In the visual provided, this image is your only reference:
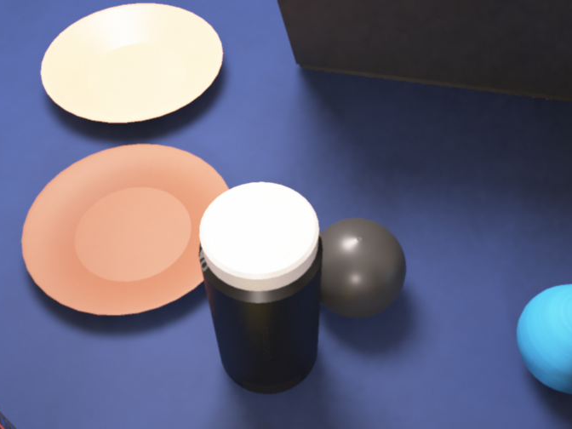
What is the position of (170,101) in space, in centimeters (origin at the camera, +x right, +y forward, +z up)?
(-10.0, 58.2, 9.8)

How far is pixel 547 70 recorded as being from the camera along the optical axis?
525 millimetres

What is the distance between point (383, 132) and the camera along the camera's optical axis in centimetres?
56.8

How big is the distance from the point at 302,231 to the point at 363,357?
0.148 meters

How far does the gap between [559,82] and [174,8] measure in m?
0.353

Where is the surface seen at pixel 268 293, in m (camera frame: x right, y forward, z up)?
(-0.009, 0.331, -0.039)

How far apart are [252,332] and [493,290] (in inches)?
7.94

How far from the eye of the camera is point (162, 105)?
0.578 m

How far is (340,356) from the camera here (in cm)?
44.6

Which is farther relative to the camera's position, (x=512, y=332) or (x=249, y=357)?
(x=512, y=332)

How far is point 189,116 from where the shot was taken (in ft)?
1.915

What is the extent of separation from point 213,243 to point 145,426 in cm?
15.8

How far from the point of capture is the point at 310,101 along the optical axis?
1.943 ft

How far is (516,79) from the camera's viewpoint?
558mm

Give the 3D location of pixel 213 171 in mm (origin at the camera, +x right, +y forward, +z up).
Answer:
(-57, 522, 33)

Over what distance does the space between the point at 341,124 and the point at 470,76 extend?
4.57 inches

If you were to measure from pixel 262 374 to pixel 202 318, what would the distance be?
81mm

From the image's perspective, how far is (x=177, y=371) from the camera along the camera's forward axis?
0.441 metres

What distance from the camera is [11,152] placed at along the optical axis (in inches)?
22.07
